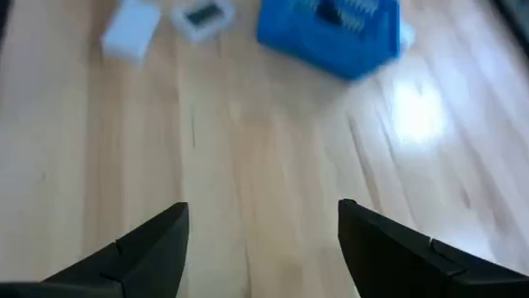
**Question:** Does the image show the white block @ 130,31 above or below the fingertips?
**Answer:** above

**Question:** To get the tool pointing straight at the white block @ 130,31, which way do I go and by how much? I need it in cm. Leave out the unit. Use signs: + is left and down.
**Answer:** (11.0, -7.1)

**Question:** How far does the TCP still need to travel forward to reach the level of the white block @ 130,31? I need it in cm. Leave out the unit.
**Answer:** 20.1

